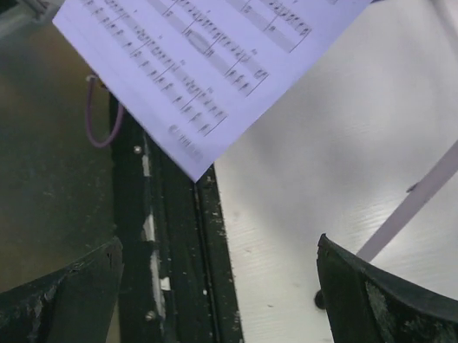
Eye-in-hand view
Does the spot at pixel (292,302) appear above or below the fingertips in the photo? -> below
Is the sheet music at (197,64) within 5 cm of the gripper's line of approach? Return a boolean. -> true
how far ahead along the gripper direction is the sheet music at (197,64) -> 0.166 m
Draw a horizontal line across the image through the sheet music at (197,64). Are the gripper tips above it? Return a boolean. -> false
